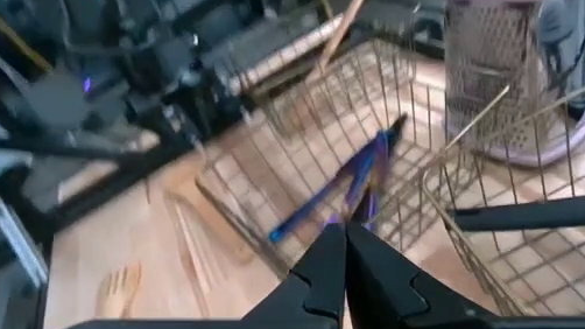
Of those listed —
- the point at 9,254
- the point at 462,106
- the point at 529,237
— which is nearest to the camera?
the point at 529,237

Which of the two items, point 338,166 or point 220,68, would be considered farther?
point 220,68

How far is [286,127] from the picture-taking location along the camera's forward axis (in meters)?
0.658

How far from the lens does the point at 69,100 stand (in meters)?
1.076

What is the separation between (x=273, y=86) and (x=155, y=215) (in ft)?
1.129

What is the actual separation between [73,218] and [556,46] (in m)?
0.784

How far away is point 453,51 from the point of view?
1.304 feet

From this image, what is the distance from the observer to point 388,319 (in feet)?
0.203

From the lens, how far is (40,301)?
1.923 feet

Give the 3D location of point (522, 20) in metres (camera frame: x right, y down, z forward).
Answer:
(0.199, -0.124, 0.314)

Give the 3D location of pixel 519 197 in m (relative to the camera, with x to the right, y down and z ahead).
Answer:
(0.241, 0.035, 0.385)

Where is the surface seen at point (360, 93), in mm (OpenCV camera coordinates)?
(118, -121, 645)

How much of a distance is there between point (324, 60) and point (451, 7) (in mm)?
299

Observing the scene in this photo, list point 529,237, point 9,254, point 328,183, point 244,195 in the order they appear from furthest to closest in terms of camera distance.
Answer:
point 9,254, point 244,195, point 328,183, point 529,237

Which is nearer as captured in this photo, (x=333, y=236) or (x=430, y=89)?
(x=333, y=236)

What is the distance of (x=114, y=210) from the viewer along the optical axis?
2.271 feet

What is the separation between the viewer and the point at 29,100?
124.2 centimetres

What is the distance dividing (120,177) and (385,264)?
2.457 feet

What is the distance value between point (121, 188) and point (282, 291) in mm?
741

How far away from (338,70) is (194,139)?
0.309 metres

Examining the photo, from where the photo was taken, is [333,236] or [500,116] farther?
[500,116]

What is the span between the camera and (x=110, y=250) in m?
0.611

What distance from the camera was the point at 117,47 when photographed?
0.425m
